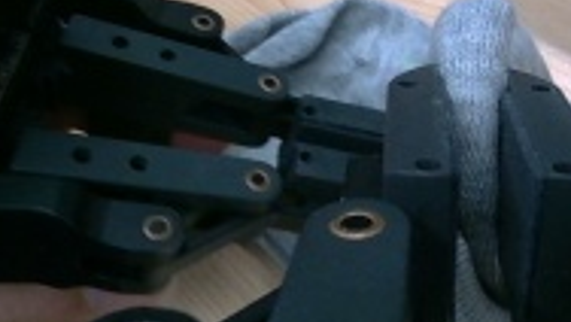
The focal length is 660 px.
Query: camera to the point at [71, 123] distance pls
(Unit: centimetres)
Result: 16.1 cm
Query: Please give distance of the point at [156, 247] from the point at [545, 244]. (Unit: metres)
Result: 0.073 m
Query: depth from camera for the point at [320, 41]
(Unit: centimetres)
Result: 19.2 cm
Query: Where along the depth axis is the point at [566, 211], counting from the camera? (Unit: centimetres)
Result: 7.3 cm
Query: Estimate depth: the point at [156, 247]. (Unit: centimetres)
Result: 12.6 cm
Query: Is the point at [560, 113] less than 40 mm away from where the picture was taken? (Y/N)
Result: N
